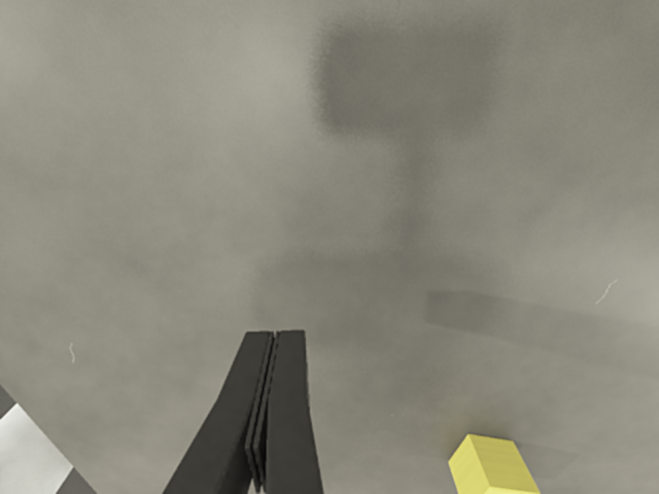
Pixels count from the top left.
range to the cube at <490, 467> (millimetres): 200
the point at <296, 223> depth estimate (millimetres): 147
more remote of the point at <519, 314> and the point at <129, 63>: point at <519, 314>
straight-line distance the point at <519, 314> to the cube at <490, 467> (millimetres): 108
